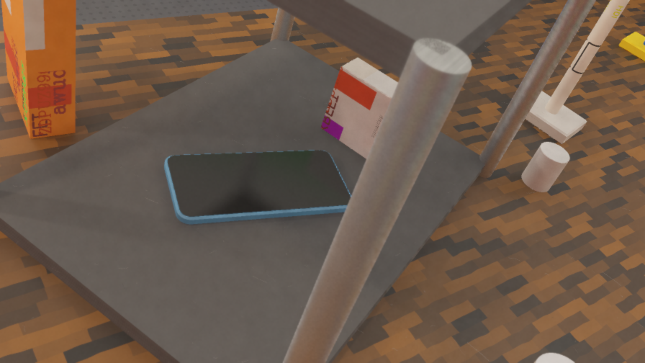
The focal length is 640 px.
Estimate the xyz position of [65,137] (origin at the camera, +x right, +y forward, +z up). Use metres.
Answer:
(-0.223, 0.558, 0.038)

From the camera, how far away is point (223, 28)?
75.2 centimetres

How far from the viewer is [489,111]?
2.536 feet

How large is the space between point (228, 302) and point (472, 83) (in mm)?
485

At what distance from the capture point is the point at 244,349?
0.436 metres

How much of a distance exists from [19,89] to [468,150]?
0.434 metres

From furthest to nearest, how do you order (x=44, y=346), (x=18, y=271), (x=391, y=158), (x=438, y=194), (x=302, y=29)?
(x=302, y=29)
(x=438, y=194)
(x=18, y=271)
(x=44, y=346)
(x=391, y=158)

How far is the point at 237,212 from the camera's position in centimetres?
51.4

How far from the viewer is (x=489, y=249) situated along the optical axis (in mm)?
596

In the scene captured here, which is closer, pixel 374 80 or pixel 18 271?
pixel 18 271

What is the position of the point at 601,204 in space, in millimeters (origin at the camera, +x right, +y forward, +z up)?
(301, 695, -25)

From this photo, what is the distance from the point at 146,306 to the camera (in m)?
0.440

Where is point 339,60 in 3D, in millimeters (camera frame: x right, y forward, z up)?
(20, 768, 144)

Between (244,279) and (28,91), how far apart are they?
9.07 inches

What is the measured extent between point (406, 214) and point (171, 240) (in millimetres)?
210

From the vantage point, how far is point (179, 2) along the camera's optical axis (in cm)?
194.2

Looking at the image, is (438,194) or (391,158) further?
(438,194)

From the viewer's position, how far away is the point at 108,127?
55.7 cm

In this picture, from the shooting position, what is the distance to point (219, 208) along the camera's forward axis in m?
0.512

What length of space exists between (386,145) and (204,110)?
0.404 metres

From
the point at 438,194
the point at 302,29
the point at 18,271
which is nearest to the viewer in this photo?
the point at 18,271

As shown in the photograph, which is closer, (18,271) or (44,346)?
(44,346)
